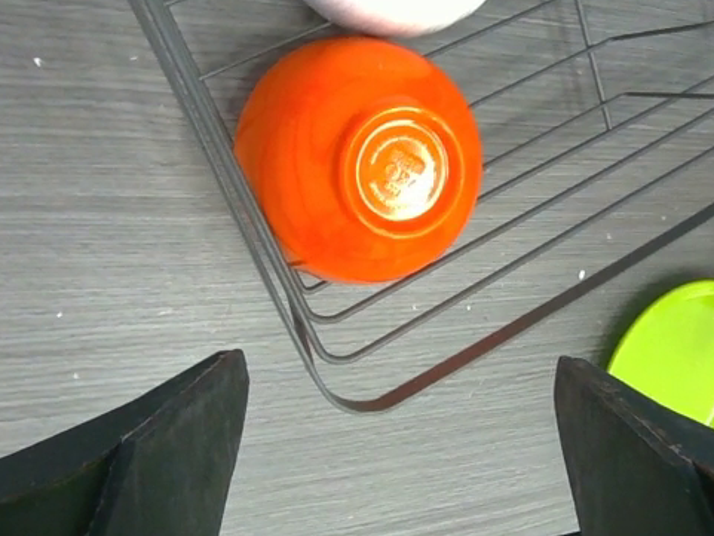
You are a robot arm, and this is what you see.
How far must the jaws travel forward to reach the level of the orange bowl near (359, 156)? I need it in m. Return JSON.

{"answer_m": 0.106}

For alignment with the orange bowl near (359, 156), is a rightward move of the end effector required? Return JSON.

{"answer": false}

